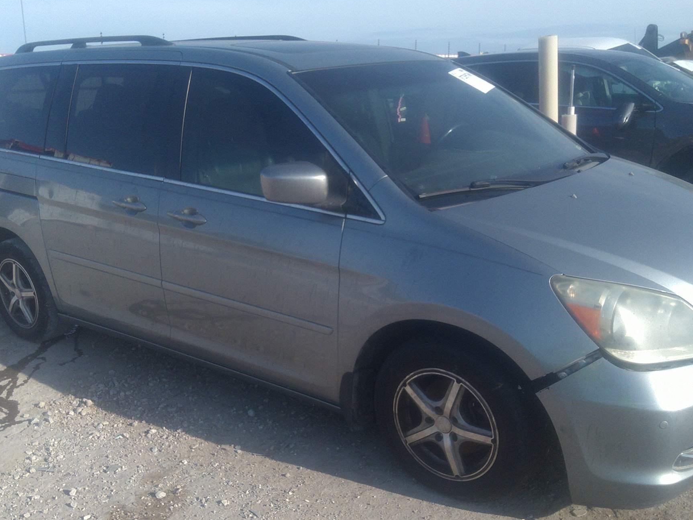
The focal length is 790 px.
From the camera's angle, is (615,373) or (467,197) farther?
(467,197)

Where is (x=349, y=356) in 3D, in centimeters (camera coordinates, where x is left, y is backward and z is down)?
(-1, -343, 42)

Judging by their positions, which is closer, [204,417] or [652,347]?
[652,347]

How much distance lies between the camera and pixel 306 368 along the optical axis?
362 cm

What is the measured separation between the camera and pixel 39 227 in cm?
473

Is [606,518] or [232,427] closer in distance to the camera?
[606,518]

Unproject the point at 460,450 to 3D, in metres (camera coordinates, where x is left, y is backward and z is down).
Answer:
(-0.48, -3.27, 0.79)

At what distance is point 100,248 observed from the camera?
4381mm

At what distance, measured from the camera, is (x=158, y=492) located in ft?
11.5

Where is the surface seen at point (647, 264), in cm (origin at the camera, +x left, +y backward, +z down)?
(-113, -299, 2)

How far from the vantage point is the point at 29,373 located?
4899mm

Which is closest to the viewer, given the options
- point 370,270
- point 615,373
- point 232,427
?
point 615,373

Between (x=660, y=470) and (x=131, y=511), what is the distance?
2.17 metres

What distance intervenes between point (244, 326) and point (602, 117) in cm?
524

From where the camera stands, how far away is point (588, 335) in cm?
281

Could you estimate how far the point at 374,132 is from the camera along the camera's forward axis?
3.62 meters

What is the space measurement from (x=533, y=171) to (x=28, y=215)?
2989mm

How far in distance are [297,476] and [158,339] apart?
1.20 meters

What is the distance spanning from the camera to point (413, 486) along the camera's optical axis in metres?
3.48

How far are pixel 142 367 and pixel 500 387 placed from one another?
2665 millimetres

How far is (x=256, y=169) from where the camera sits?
12.3 feet

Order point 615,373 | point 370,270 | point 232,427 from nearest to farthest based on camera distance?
point 615,373, point 370,270, point 232,427

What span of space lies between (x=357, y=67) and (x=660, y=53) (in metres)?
17.3
